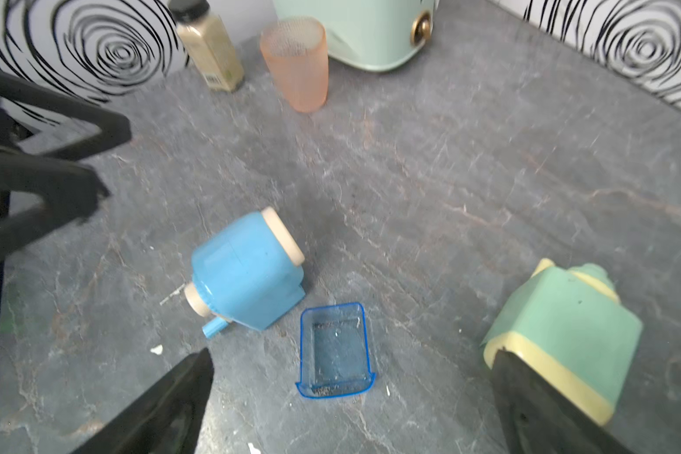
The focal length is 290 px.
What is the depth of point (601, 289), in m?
0.173
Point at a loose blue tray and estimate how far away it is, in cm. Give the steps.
Location: (335, 349)
Opposite edges: (300, 356), (368, 347)
Span in pixels = √((368 - 300)² + (356 - 347)²) = 69 px
Actual span ≈ 5.6 cm
Distance from the camera = focal length · actual span / span in pixels = 290 · 5.6 / 69 = 23.5 cm
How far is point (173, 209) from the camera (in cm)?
32.6
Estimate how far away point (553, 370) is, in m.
0.152
